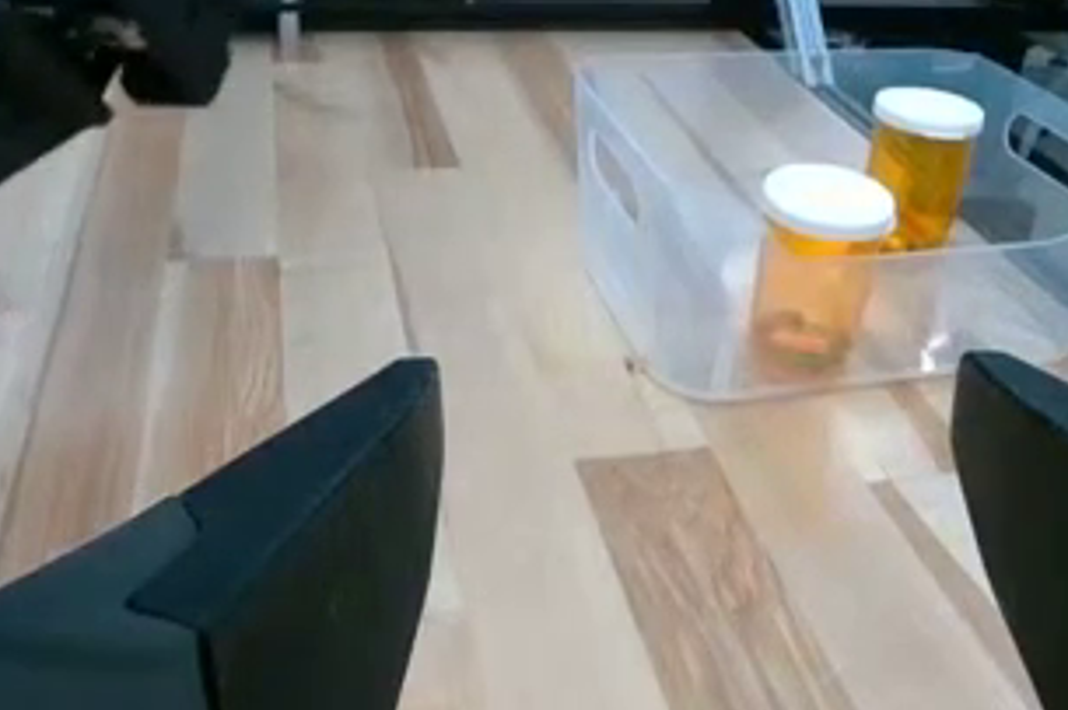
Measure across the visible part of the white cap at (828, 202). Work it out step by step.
Actual size ≈ 4.6 cm
Endpoints: (765, 202), (894, 202)
Apparent size = 894 − 765 = 129 px
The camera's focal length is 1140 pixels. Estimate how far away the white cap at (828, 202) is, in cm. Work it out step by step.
Distance = focal length × actual size / apparent size = 1140 × 4.6 / 129 = 40.7 cm
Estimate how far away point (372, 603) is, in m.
0.085
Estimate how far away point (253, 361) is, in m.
0.399
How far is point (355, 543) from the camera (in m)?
0.080
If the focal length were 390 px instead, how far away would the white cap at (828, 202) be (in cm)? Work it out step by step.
Distance = focal length × actual size / apparent size = 390 × 4.6 / 129 = 13.9 cm
